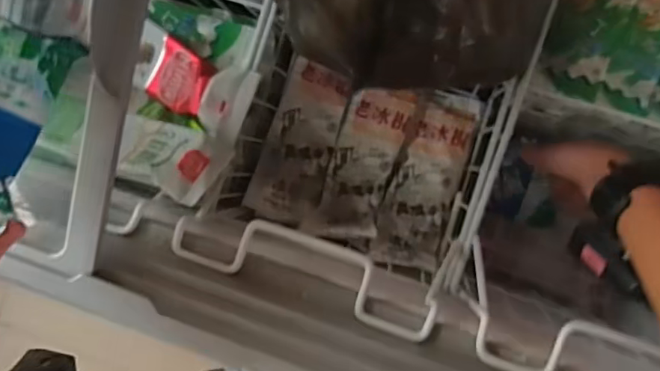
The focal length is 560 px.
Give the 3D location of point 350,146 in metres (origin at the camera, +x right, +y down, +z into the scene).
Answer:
(0.020, -0.037, 0.535)

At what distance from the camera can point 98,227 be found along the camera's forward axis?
0.358 metres

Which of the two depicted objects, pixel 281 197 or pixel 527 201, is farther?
pixel 527 201

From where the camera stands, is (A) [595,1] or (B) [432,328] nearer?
(B) [432,328]

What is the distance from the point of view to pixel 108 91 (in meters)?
0.332

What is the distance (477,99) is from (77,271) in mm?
383

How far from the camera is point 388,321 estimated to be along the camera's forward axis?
378 millimetres

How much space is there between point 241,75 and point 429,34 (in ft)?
0.545

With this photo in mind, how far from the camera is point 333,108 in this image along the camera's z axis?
0.554 meters

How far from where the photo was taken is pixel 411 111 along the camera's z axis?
0.539 metres

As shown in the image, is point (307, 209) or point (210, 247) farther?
point (307, 209)

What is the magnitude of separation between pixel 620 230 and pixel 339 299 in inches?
7.69

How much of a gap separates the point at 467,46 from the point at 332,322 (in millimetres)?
207

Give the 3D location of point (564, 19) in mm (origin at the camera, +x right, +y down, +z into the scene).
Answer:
(205, -144, 487)

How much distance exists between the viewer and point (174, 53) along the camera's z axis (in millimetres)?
484

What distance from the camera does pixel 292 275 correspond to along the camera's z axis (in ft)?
1.307

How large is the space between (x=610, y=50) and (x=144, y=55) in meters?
0.399

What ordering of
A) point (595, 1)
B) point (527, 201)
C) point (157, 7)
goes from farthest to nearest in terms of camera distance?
1. point (527, 201)
2. point (157, 7)
3. point (595, 1)

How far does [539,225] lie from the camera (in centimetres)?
62.1

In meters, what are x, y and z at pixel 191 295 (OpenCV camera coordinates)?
(-0.090, 0.072, 0.365)

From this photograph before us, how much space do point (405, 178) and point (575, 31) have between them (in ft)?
0.635

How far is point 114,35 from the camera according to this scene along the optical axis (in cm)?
31.9

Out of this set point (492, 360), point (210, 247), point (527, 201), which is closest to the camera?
point (492, 360)
